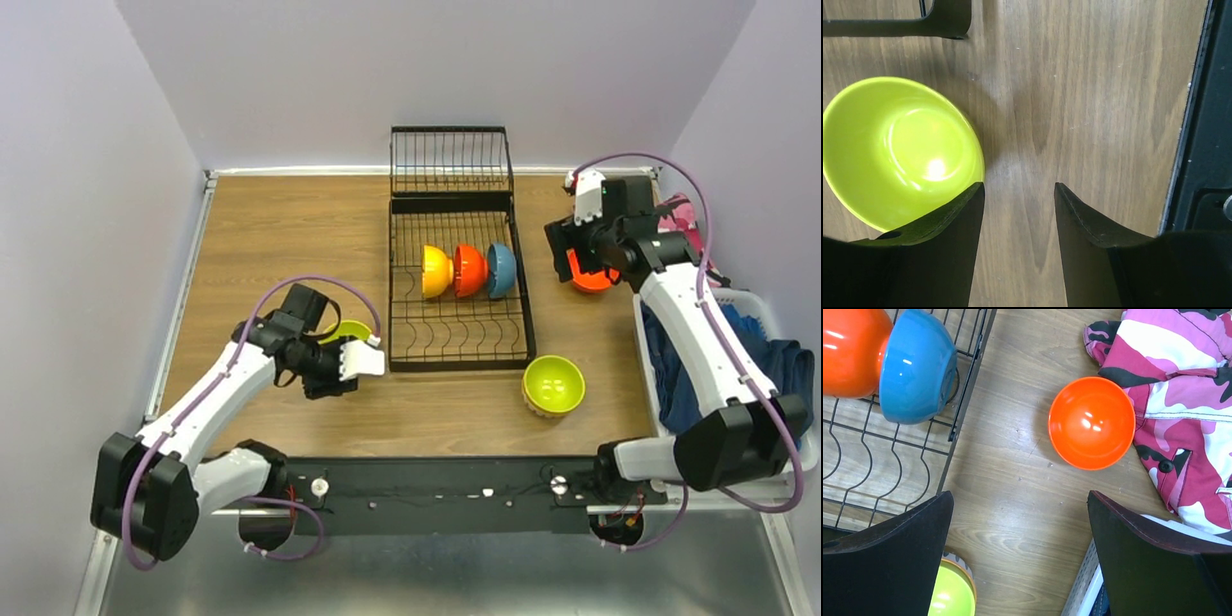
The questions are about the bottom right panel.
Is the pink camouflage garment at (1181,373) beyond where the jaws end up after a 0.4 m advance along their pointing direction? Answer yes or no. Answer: No
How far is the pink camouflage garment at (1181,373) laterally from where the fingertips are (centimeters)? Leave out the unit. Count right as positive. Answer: 18.9
